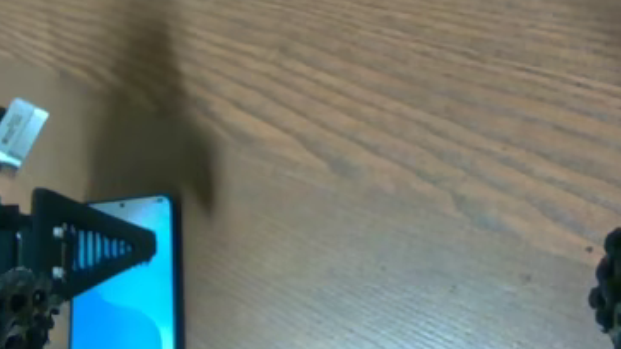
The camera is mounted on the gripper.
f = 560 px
**In which direction and by how much should the end effector translate sideways to align with the phone? In inches, please.**
About 4.7 inches left, I think.

**Still short of the phone after the jaws advance 21 inches straight ahead?**
No

